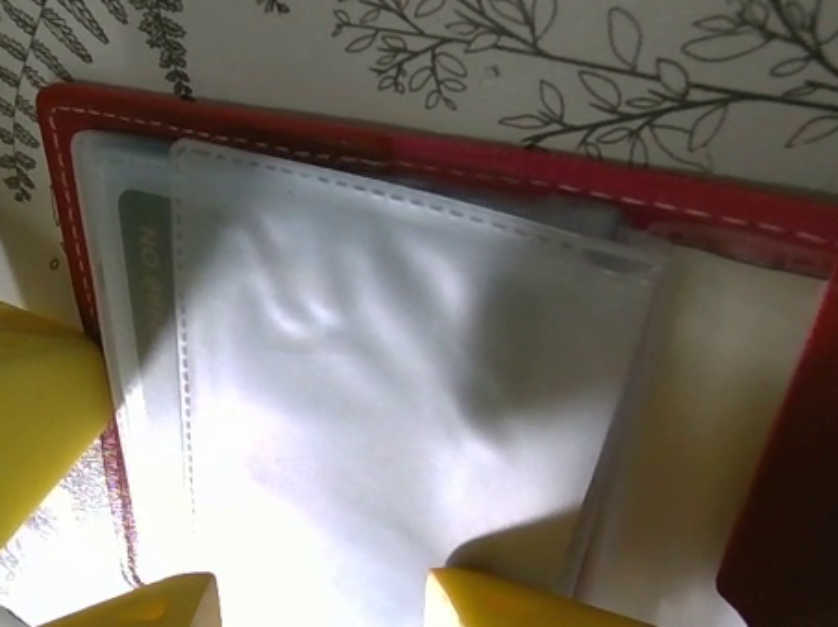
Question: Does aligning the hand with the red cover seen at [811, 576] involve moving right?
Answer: Yes

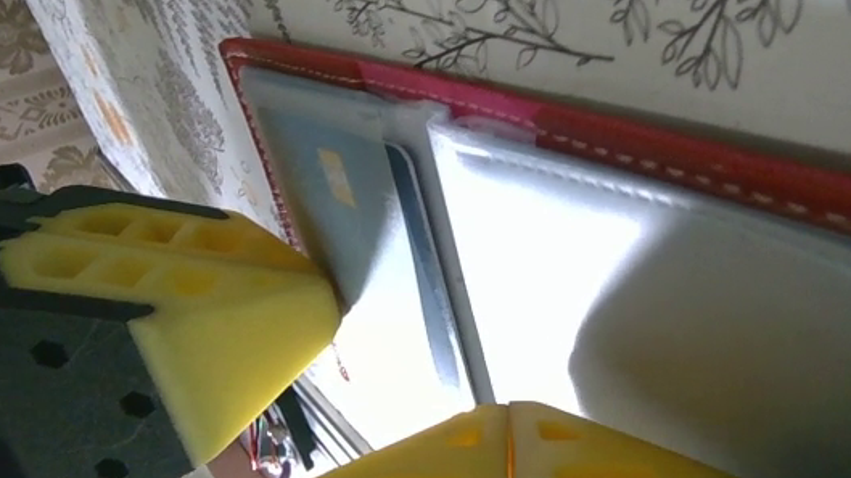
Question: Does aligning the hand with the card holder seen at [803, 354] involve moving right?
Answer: Yes

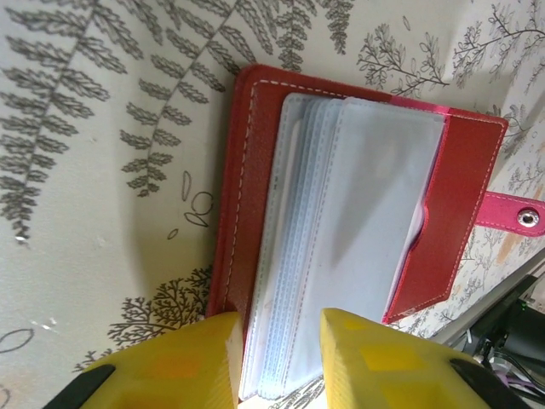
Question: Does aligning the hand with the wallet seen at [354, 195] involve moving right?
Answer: Yes

